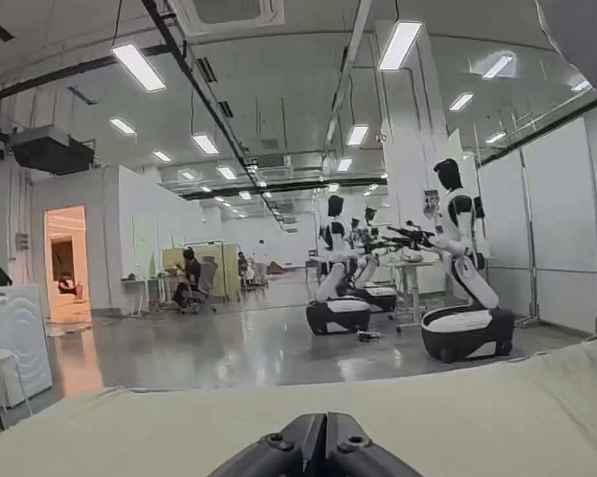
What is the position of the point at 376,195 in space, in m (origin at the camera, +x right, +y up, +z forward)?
(1.865, 1.060, 8.709)

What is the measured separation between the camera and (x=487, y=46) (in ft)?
21.931

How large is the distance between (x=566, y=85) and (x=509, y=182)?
7.039 metres

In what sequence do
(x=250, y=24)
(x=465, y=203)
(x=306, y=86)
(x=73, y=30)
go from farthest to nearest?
(x=306, y=86) → (x=73, y=30) → (x=250, y=24) → (x=465, y=203)

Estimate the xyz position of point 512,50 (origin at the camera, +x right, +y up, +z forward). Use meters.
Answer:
(4.682, 4.299, 6.650)

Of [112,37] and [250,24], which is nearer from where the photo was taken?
[250,24]

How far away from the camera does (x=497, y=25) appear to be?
5924mm

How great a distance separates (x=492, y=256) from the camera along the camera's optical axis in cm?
406.5

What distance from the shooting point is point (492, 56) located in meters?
7.022

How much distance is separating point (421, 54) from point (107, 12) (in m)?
5.685

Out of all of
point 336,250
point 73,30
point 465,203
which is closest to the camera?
point 465,203

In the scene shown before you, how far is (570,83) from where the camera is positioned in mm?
7345

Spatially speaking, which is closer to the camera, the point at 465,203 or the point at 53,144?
the point at 465,203

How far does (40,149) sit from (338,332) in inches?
238.47

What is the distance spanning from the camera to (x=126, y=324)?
19.497ft

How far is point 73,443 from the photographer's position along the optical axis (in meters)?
0.698

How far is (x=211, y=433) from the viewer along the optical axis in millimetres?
784

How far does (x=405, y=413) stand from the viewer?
0.806 m

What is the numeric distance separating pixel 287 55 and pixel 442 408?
771.1cm

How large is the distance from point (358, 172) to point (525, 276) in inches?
233.83

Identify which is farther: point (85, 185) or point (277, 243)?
point (277, 243)

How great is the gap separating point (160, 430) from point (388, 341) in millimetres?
2960

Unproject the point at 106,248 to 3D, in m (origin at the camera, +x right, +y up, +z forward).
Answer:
(-3.904, -0.169, 6.878)
